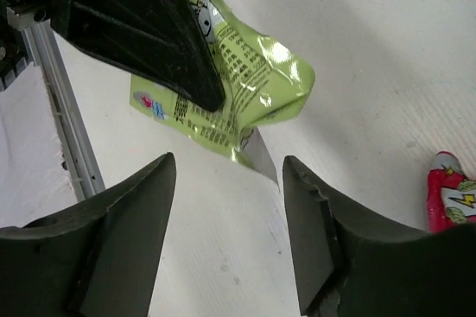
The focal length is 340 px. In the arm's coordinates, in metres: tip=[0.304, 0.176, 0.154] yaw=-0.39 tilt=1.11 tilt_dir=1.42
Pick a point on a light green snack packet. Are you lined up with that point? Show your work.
Light green snack packet: at (236, 78)
Spot straight below the gripper: (251, 166)
Gap right in the picture ≈ 0.007 m (as if seen from straight overhead; perspective puts the point's pixel left of the landing spot)
Gap up in the picture ≈ 0.036 m
Picture right, in the arm's axes = (cos(yaw), sin(yaw)) = (cos(-0.39), sin(-0.39)) = (0.925, -0.380)
Picture up, in the arm's axes = (-sin(yaw), cos(yaw)) = (0.380, 0.925)
Move = gap right × picture right + gap up × picture up = 0.007 × (0.925, -0.380) + 0.036 × (0.380, 0.925) = (0.020, 0.031) m
New position = tip + move = (0.304, 0.176) + (0.020, 0.031) = (0.324, 0.207) m
Length of the move = √(0.020² + 0.031²) = 0.037 m
Lined up (within 0.02 m)? 0.037 ≥ 0.02, so no
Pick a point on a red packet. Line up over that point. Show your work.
Red packet: at (474, 195)
Spot straight below the gripper: (251, 166)
Gap right in the picture ≈ 0.108 m
Gap up in the picture ≈ -0.015 m
Picture right, in the arm's axes = (cos(yaw), sin(yaw)) = (cos(-0.39), sin(-0.39)) = (0.925, -0.380)
Picture up, in the arm's axes = (-sin(yaw), cos(yaw)) = (0.380, 0.925)
Move = gap right × picture right + gap up × picture up = 0.108 × (0.925, -0.380) + (-0.015) × (0.380, 0.925) = (0.094, -0.055) m
New position = tip + move = (0.304, 0.176) + (0.094, -0.055) = (0.398, 0.121) m
Length of the move = √(0.094² + (-0.055)²) = 0.109 m
Lined up before moving (within 0.02 m)? 0.109 ≥ 0.02, so no
